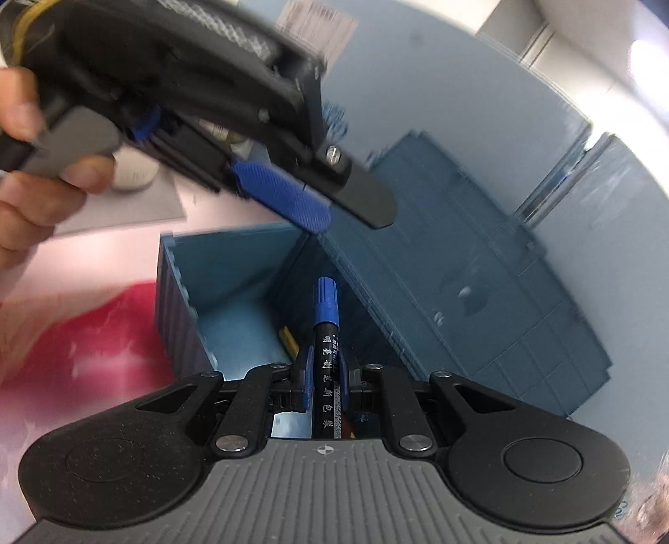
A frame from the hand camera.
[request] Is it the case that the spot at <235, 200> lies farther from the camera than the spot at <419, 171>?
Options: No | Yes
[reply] Yes
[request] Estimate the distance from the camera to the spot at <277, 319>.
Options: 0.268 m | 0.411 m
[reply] 0.268 m
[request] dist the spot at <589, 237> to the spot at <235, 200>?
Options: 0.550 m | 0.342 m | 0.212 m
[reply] 0.342 m
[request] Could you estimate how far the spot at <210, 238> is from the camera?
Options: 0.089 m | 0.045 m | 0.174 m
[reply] 0.174 m
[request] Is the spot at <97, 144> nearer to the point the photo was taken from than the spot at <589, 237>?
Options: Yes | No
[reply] Yes
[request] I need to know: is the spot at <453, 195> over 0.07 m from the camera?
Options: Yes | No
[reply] Yes
